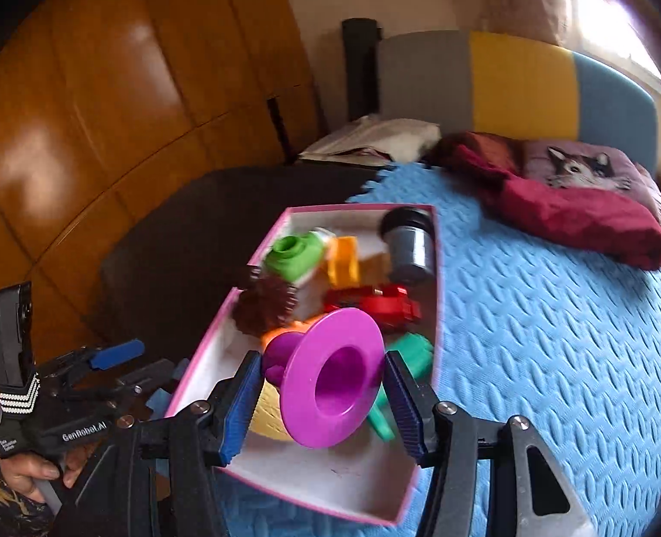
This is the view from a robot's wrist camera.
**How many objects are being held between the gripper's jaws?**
There is one object held between the jaws.

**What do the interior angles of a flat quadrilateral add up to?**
They add up to 360 degrees.

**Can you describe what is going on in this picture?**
A gripper holds a round plastic item above a pink-edged box of colourful objects resting on a bed with a textured blue cover, while a person's hand is visible at the lower left.

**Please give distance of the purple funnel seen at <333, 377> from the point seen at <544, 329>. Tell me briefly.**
Straight line: 0.21 m.

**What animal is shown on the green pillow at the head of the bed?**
The pillow with the animal face on it is a dusty purple-pink, not green, and the animal looks like a raccoon or fox.

